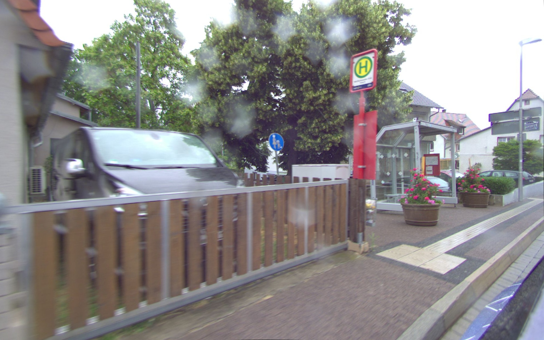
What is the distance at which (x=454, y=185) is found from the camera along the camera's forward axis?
368 inches

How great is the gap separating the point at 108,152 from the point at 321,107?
833cm

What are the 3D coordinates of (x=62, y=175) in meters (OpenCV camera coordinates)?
(-2.54, 0.11, 3.48)

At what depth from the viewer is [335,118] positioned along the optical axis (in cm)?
1008

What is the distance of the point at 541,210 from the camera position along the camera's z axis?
8.57 meters

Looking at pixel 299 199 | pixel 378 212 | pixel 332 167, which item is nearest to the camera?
pixel 332 167

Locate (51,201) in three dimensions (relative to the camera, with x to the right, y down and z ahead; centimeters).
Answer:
(-149, 23, 193)

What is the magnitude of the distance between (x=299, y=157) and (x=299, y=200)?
11147 mm

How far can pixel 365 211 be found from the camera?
854 centimetres

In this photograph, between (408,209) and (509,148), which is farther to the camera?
(509,148)

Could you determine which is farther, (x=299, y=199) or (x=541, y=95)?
(x=541, y=95)

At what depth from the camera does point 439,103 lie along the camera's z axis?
88.4 ft

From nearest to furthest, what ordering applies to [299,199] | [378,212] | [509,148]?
[299,199], [378,212], [509,148]

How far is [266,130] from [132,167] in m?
8.97

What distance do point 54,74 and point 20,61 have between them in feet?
2.04

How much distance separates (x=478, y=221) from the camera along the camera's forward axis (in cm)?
656

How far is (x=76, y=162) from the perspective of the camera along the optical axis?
3293 millimetres

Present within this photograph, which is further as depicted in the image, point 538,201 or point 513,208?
point 538,201

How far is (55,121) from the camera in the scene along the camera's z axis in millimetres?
13208

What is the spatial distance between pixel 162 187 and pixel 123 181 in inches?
14.5

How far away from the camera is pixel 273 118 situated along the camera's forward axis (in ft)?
37.9

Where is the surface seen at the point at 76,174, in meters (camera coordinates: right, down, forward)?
(-2.25, 0.09, 3.30)

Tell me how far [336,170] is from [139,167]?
10.5 feet
